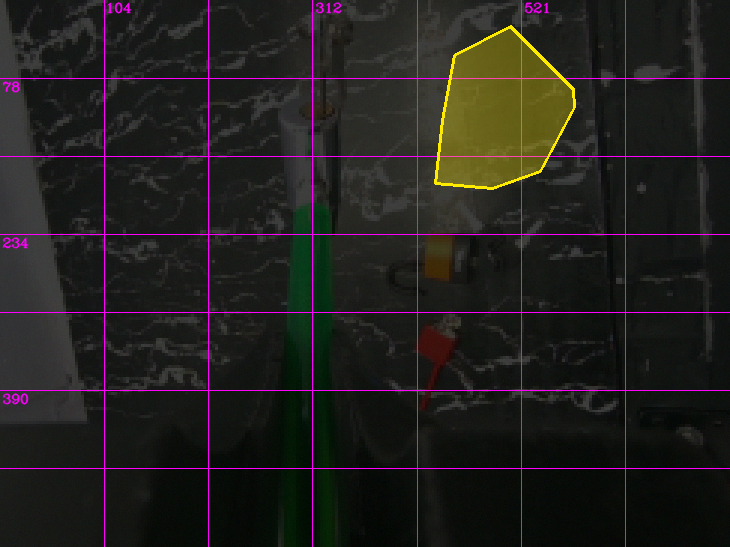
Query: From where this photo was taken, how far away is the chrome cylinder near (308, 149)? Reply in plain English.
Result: The chrome cylinder near (308, 149) sits about 6.5 in away.
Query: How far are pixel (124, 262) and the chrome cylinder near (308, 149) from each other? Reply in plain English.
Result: roughly 22.0 in
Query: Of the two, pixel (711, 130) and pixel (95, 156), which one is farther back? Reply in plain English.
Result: It would be pixel (95, 156).
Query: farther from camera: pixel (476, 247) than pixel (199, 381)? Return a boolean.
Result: False
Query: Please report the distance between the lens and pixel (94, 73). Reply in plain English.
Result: Estimated at 23.9 in.
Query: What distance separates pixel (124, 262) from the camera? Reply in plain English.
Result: Maybe 25.0 in.
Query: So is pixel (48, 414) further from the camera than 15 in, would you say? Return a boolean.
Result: True
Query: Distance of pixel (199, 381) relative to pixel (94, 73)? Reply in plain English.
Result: Roughly 16.7 in.
